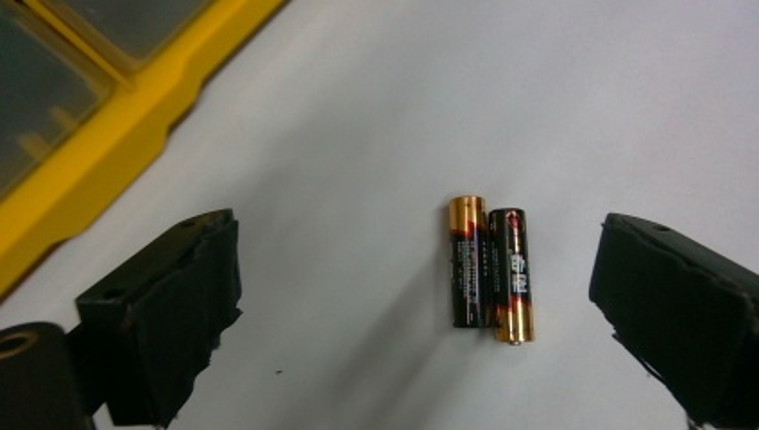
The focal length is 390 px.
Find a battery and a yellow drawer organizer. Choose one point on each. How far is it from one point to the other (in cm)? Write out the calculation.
Battery: at (509, 280), depth ~ 14.0 cm
Yellow drawer organizer: at (110, 61), depth ~ 13.9 cm
Difference in the image plane ~ 16.4 cm
Depth difference = 14.0 - 13.9 = 0.1 cm
Straight-line distance = sqrt(difference in the image plane**2 + depth difference**2) = sqrt(16.4**2 + 0.1**2) = 16.4 cm
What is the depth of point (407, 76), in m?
0.177
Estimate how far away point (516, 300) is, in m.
0.139
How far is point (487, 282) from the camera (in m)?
0.143
